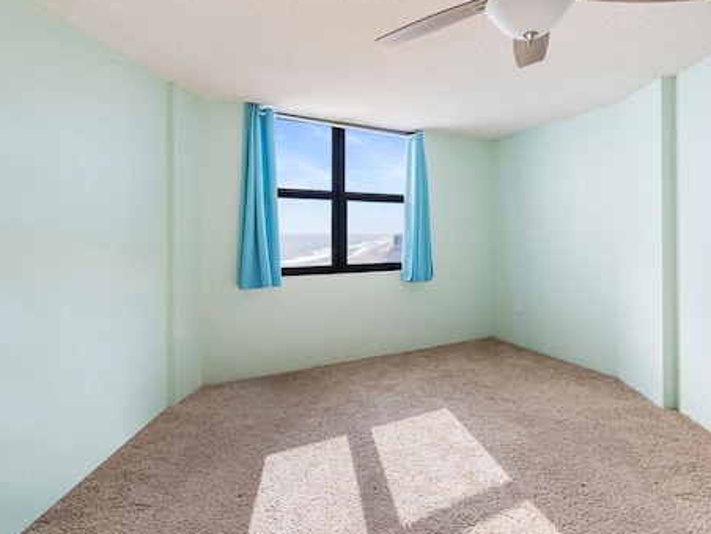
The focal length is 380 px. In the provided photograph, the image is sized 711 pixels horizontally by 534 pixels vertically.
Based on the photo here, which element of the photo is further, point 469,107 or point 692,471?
point 469,107

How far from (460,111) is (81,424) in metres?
3.01

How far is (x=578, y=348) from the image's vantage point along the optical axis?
3.07 m

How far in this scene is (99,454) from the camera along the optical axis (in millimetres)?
2051

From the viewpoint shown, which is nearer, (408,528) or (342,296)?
(408,528)

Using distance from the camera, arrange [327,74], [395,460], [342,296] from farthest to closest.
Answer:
[342,296], [327,74], [395,460]

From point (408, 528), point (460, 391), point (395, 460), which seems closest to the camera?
point (408, 528)

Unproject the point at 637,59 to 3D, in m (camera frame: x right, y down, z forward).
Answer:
(1.58, -1.16, 1.89)

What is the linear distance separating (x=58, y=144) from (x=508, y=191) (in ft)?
11.3

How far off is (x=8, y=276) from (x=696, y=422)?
3.41 metres

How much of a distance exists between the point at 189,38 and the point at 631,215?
2.91m

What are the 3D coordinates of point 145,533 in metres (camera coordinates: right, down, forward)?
(-0.77, 0.99, 1.58)

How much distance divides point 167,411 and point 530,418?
2254 mm

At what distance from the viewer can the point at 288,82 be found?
2449 millimetres

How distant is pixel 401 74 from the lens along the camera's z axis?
7.37 ft

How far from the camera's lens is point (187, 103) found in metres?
2.75

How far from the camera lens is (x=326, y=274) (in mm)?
3350

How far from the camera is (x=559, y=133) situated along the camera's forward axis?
311 cm

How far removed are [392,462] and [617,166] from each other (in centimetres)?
256

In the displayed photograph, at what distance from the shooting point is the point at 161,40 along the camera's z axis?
1.97 m

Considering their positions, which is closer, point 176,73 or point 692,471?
point 692,471

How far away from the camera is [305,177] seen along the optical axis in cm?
333

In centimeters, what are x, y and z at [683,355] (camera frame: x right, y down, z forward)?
(203, 54, 214)
